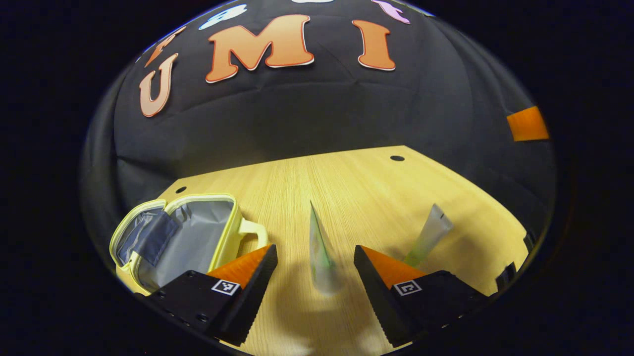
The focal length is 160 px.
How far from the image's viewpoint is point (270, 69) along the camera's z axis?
39.2 centimetres

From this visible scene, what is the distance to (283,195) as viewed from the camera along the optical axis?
40.3 cm

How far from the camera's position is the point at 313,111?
0.518 metres

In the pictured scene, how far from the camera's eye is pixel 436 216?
0.384ft

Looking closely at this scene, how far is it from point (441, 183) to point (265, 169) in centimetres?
60.0

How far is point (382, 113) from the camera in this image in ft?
1.826

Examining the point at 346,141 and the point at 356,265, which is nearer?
the point at 356,265

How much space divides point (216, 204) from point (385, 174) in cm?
46.1

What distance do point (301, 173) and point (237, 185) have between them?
0.223 metres

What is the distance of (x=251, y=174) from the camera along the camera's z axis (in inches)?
21.30

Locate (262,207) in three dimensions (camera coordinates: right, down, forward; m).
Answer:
(-0.131, 0.074, 0.365)

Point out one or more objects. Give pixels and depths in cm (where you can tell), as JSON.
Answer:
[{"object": "small yellow suitcase", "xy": [198, 232], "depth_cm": 27.4}, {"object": "wooden table", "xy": [356, 188], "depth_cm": 39.4}, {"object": "pale skin care tube", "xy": [321, 251]}]

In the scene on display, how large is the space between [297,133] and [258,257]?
0.532 m

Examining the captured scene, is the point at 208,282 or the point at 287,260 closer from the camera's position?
the point at 208,282

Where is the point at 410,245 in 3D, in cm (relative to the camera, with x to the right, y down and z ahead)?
(15.7, 12.4, 21.0)

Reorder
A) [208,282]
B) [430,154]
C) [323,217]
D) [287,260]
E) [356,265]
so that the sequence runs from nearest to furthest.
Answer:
[208,282]
[356,265]
[287,260]
[323,217]
[430,154]

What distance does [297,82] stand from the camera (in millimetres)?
440

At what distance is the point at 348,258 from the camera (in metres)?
0.213
